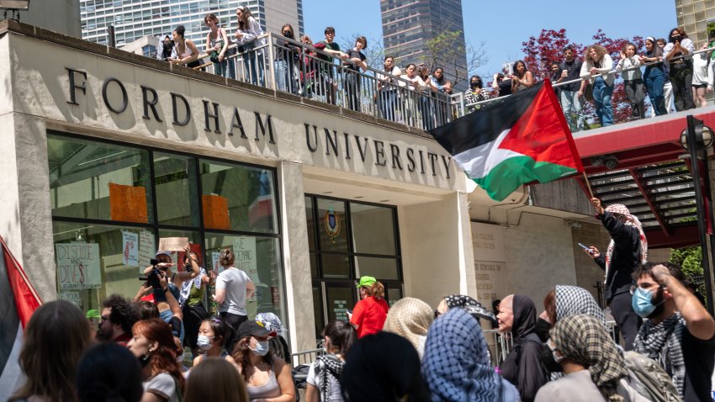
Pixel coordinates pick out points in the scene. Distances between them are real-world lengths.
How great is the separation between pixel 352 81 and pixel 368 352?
13.3 meters

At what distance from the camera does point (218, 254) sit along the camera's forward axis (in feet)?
45.2

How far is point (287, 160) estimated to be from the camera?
1459cm

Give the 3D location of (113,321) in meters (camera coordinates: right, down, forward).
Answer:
(-1.59, 0.79, 6.25)

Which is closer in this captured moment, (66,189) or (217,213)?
(66,189)

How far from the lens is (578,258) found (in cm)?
2544

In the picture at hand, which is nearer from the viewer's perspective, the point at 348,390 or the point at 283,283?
the point at 348,390

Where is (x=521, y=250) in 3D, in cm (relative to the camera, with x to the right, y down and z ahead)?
(390, 117, 2288)

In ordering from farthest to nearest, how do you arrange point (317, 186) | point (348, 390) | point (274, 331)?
point (317, 186) → point (274, 331) → point (348, 390)

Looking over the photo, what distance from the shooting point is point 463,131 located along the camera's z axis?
12.2m

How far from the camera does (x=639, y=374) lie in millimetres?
5242

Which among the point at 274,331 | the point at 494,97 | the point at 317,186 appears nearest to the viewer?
the point at 274,331

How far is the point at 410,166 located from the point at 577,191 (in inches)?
320

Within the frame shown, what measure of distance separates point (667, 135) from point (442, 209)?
4.58 meters

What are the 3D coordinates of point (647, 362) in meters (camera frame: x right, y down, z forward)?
(1.65, 0.92, 5.48)

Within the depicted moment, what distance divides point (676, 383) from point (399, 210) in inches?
545

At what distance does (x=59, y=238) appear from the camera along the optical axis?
37.4ft

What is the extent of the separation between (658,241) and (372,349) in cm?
2329

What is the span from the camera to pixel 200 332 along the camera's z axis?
8125 millimetres

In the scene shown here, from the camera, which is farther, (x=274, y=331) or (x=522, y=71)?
(x=522, y=71)

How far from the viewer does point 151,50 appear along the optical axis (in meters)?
22.7

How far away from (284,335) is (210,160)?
9.21 feet

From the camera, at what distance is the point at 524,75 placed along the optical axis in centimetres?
1869
